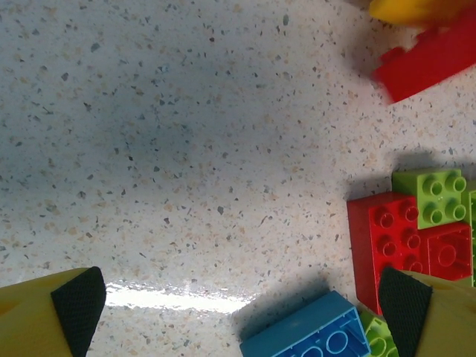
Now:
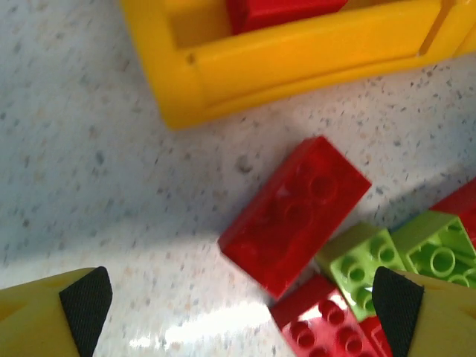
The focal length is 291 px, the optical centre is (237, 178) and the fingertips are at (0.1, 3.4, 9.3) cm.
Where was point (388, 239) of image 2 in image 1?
[461, 176]
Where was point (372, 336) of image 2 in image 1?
[426, 242]
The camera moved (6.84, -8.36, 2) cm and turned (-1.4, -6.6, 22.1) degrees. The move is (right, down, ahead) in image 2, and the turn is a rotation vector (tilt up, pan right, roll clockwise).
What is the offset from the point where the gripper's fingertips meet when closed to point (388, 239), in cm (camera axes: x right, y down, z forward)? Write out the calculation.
Match in image 1: (461, 176)
Lens distortion: small
Corrected for the turn = (461, 176) rotated by (1.4, 6.6, -22.1) degrees = (499, 68)
Parallax in y = 68 - 239 = -171 px
Pixels from centre = 68 - 178 = -110 px
Depth = (focal length · move down - pixels from centre · move ahead) / parallax = (291 · (-8.36) - (-110) · 2) / (-171) = (-2432.76 - (-220)) / (-171) = -2212.76 / (-171) = 12.9 cm
Right of the camera = (x - centre x) · depth / focal length = (388 - 237) · 12.9 / 291 = 6.7 cm
Down from the camera = (y - centre y) · depth / focal length = (239 - 178) · 12.9 / 291 = 2.7 cm
From the fingertips = (right, down, depth) - fingertips = (6.7, 2.7, 12.9) - (0.1, 3.4, 9.3) = (6.6, -0.7, 3.6) cm
Would the fingertips close on that exact spot? no
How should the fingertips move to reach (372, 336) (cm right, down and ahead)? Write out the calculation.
Match in image 1: (426, 242)
Lens distortion: small
Corrected for the turn = (426, 242) rotated by (1.4, 6.6, -22.1) degrees = (487, 151)
Parallax in y = 151 - 336 = -185 px
Pixels from centre = 151 - 178 = -27 px
Depth = (focal length · move down - pixels from centre · move ahead) / parallax = (291 · (-8.36) - (-27) · 2) / (-185) = (-2432.76 - (-54)) / (-185) = -2378.76 / (-185) = 12.9 cm
Right of the camera = (x - centre x) · depth / focal length = (372 - 237) · 12.9 / 291 = 6.0 cm
Down from the camera = (y - centre y) · depth / focal length = (336 - 178) · 12.9 / 291 = 7.0 cm
From the fingertips = (right, down, depth) - fingertips = (6.0, 7.0, 12.9) - (0.1, 3.4, 9.3) = (5.9, 3.6, 3.6) cm
Would the fingertips close on that exact spot? no
